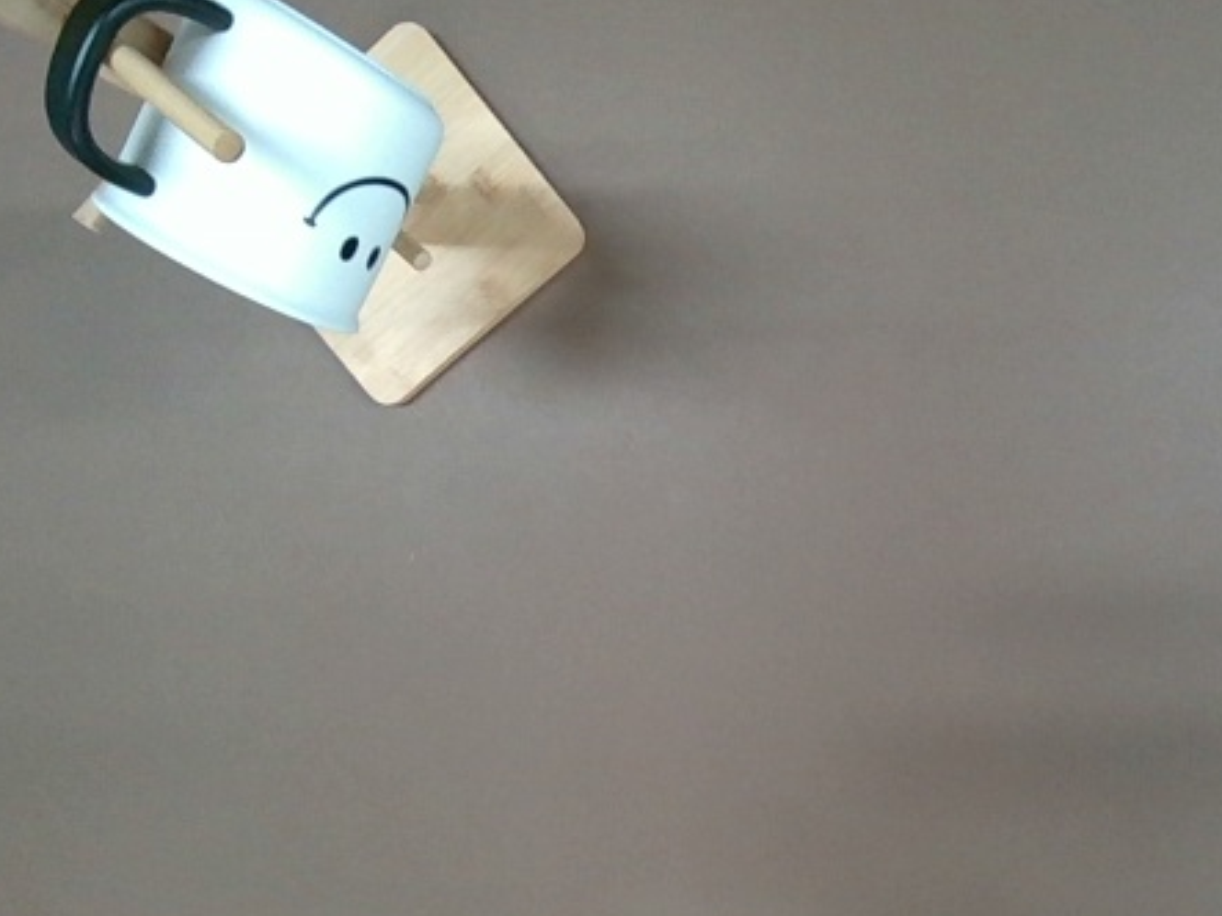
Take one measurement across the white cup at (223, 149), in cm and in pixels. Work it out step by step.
Real size ~ 9.0 cm
Edge pixels: (169, 254), (295, 12)
Apparent size = sqrt((295 - 169)**2 + (254 - 12)**2) = 273 px
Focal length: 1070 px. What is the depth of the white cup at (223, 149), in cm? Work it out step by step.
Distance from the camera = focal length * real size / apparent size = 1070 * 9.0 / 273 = 35.3 cm
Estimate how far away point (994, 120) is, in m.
0.61
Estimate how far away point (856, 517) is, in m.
0.64
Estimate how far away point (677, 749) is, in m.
0.66
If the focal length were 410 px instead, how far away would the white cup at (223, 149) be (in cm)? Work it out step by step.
Distance from the camera = focal length * real size / apparent size = 410 * 9.0 / 273 = 13.5 cm
